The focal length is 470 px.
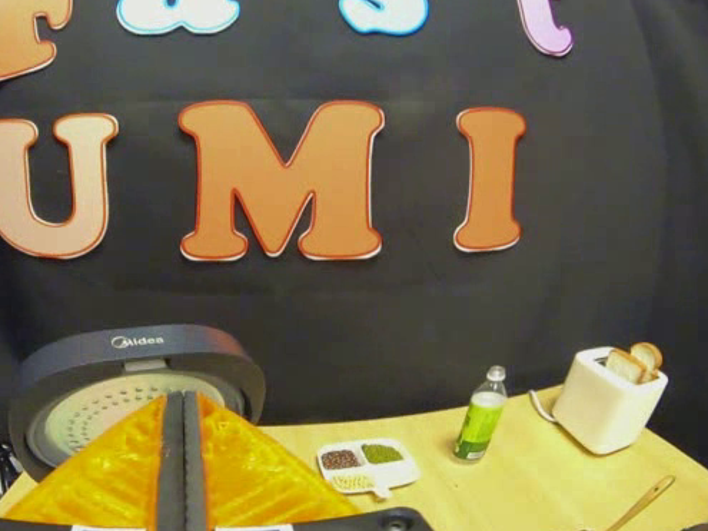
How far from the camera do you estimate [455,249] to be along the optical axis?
0.916 metres

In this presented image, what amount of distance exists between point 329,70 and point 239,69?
16.8cm

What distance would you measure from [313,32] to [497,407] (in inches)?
31.92

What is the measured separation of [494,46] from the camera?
2.771 feet

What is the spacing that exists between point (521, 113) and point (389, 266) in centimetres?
45.8

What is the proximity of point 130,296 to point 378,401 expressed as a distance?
0.579 meters

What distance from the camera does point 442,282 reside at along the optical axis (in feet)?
3.040

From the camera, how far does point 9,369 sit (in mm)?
838

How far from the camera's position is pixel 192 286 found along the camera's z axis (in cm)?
81.8

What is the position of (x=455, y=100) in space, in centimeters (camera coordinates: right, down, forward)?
(22.3, -34.6, 84.5)

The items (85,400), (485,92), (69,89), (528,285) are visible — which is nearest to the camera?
(85,400)

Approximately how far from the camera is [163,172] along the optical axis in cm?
74.6

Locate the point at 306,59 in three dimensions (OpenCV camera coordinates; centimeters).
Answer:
(-6.4, -42.2, 76.1)

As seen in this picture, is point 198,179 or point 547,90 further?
point 547,90

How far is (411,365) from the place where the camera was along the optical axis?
960 mm

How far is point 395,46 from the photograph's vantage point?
2.603 ft

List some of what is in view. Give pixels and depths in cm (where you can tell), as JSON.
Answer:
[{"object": "pale wooden table", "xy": [542, 503]}, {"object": "green-labelled clear bottle", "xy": [481, 417]}, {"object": "open rice cooker", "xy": [130, 394], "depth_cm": 32.7}]

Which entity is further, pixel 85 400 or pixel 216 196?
pixel 216 196
